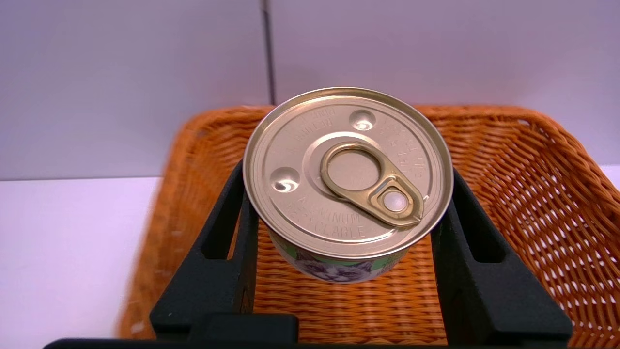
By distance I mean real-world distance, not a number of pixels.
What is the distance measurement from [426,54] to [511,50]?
0.06 meters

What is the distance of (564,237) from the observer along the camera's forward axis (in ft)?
0.73

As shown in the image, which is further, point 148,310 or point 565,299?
point 565,299

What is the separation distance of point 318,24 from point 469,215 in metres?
0.16

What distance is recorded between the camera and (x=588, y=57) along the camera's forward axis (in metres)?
0.23

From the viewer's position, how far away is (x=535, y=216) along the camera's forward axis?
0.798 ft

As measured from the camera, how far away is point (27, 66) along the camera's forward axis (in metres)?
0.21

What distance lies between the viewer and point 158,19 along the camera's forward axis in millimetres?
195

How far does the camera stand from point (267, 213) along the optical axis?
96mm

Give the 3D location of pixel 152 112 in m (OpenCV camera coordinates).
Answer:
(-0.127, -0.051, 0.248)

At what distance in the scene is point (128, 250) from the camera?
262mm

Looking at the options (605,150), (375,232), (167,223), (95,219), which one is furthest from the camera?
(605,150)

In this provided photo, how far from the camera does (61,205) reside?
0.944 ft

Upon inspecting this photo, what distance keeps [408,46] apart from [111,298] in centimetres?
28.7

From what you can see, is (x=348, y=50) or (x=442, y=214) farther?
(x=348, y=50)

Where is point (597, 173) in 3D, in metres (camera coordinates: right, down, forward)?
(0.196, -0.002, 0.213)

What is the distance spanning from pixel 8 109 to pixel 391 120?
28.9cm

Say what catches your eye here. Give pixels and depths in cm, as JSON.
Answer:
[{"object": "orange basket", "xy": [532, 159], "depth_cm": 25.1}, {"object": "can", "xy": [348, 169], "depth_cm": 10.4}]
